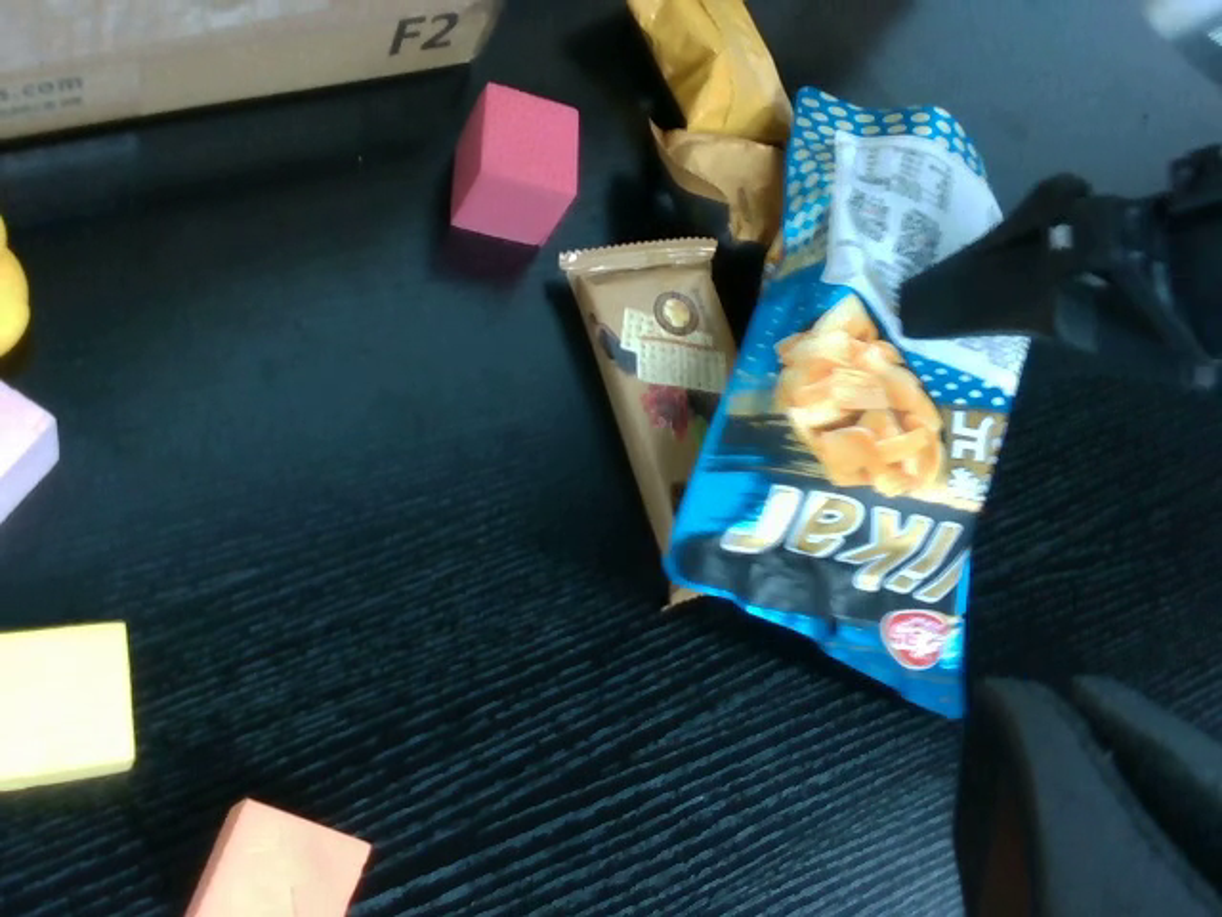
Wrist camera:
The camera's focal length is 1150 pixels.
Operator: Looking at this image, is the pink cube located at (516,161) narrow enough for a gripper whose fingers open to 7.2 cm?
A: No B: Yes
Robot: B: Yes
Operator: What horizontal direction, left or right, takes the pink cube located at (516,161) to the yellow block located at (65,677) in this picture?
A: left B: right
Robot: A: left
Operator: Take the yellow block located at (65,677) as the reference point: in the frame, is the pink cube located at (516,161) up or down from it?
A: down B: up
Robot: B: up
